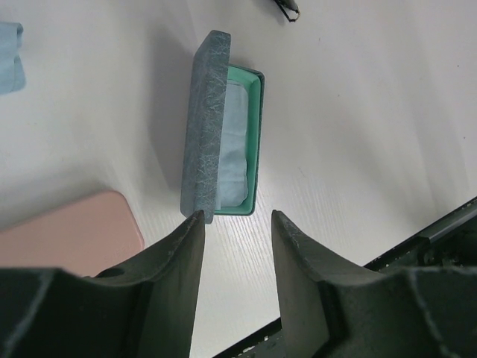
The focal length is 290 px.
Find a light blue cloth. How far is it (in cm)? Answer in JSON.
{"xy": [12, 74], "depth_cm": 24.5}
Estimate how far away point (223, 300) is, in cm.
32.8
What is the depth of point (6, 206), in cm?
24.7
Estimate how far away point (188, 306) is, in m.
0.097
